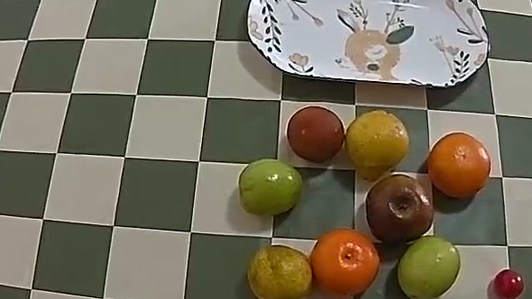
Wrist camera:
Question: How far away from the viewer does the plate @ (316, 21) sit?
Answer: It's roughly 63.8 centimeters from the lens.

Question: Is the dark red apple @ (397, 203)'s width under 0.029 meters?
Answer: no

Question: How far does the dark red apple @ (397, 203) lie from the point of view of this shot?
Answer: Depth: 50.0 centimeters.

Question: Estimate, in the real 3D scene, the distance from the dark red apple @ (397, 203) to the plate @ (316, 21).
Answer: ~25.5 centimeters

